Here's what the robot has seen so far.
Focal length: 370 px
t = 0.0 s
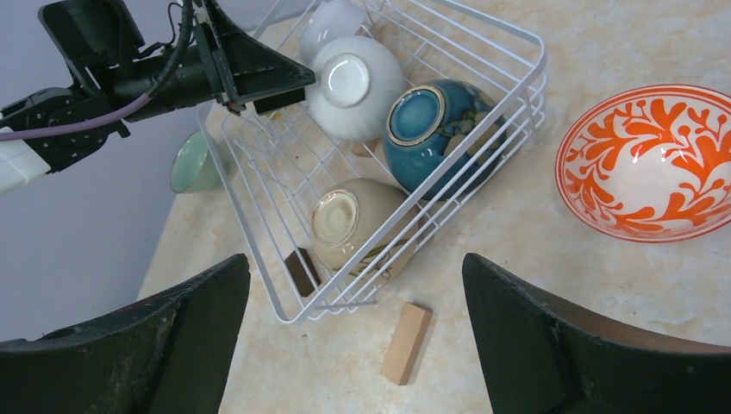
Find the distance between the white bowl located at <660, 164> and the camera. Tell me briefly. Around 28.3 cm.
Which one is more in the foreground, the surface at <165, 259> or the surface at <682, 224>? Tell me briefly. The surface at <682, 224>, by the look of it.
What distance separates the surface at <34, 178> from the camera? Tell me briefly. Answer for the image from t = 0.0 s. 33.3 cm, roughly.
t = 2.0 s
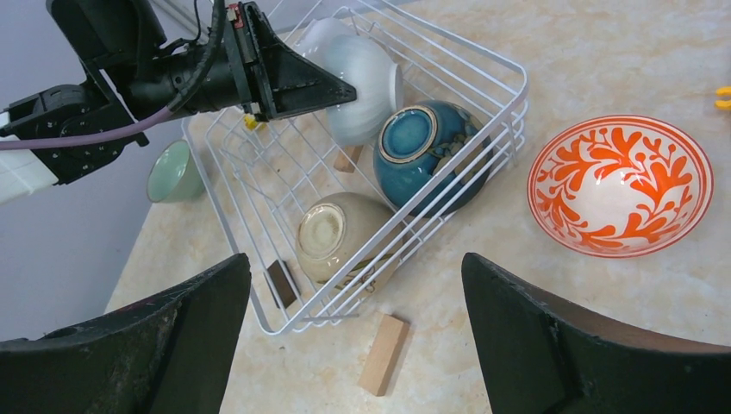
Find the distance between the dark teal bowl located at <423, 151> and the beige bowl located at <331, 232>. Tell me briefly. About 11.6 cm, straight-line.
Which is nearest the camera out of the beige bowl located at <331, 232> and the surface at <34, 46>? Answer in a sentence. The beige bowl located at <331, 232> is closest.
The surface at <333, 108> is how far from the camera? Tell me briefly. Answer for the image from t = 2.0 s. Roughly 37.7 cm from the viewpoint.
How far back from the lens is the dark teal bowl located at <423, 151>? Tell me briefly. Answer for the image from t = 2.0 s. About 33.2 cm from the camera.
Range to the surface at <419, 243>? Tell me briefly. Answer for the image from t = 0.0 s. Around 39.4 cm.
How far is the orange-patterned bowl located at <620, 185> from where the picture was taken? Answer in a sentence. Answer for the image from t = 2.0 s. I'd say 30.9 cm.
